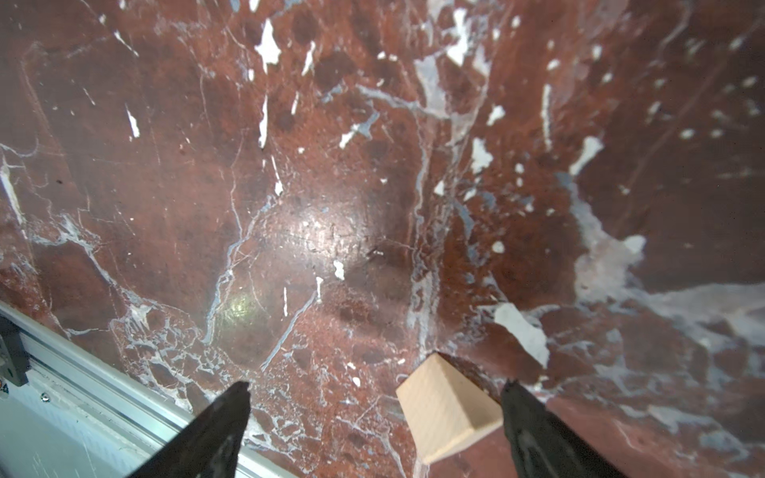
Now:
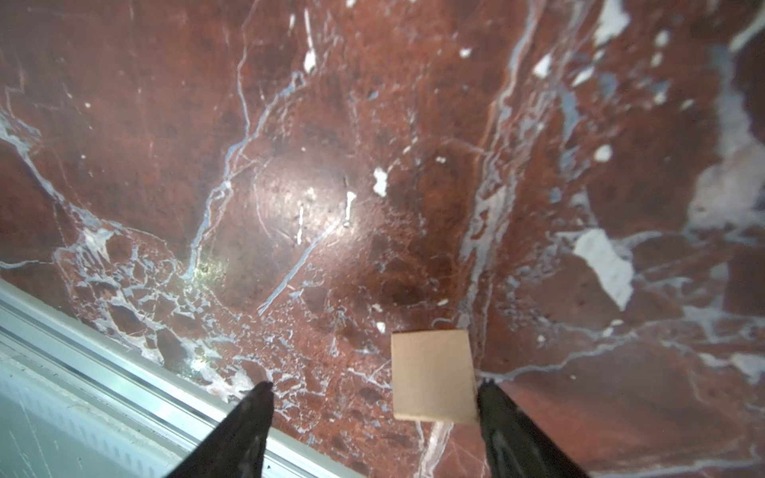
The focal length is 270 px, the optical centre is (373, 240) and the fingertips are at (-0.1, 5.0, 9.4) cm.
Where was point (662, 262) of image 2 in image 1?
[565, 329]
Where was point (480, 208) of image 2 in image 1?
[416, 288]
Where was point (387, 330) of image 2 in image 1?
[361, 384]
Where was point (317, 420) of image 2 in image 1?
[317, 462]
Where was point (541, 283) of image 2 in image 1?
[475, 346]
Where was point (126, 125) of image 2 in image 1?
[158, 232]
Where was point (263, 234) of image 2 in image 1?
[259, 308]
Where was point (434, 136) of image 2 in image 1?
[372, 237]
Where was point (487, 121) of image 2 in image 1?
[408, 226]
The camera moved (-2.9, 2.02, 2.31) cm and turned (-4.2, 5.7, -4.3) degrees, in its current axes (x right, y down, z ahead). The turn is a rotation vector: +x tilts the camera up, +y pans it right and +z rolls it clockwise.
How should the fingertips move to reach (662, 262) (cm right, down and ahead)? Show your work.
In image 1: (565, 329)
Lens distortion: small
With the camera's turn undone = (565, 329) rotated by (4.2, -5.7, 4.3) degrees = (518, 315)
Parallax in x = 518 - 662 = -144 px
Pixels from centre = 518 - 373 = 145 px
Depth = (focal length * move right - pixels from centre * move ahead) / parallax = (270 * (-2.9) - 145 * 2.31) / (-144) = (-783 - 334.95) / (-144) = -1117.95 / (-144) = 7.8 cm
Right of the camera = (x - centre x) * depth / focal length = (662 - 373) * 7.8 / 270 = 8.3 cm
Down from the camera = (y - centre y) * depth / focal length = (262 - 240) * 7.8 / 270 = 0.6 cm
Offset = (right, down, depth) - fingertips = (8.3, 0.6, 7.8) - (-0.1, 5.0, 9.4) = (8.4, -4.4, -1.6) cm
Is that point where the fingertips would close? no
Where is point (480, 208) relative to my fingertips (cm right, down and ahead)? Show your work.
In image 1: (416, 288)
Lens distortion: small
With the camera's turn undone = (416, 288) rotated by (4.2, -5.7, 4.3) degrees = (386, 269)
Parallax in x = 386 - 480 = -94 px
Pixels from centre = 386 - 373 = 13 px
Depth = (focal length * move right - pixels from centre * move ahead) / parallax = (270 * (-2.9) - 13 * 2.31) / (-94) = (-783 - 30.03) / (-94) = -813.03 / (-94) = 8.6 cm
Right of the camera = (x - centre x) * depth / focal length = (480 - 373) * 8.6 / 270 = 3.4 cm
Down from the camera = (y - centre y) * depth / focal length = (208 - 240) * 8.6 / 270 = -1.0 cm
Offset = (right, down, depth) - fingertips = (3.4, -1.0, 8.6) - (-0.1, 5.0, 9.4) = (3.5, -6.0, -0.8) cm
Is that point where the fingertips would close? no
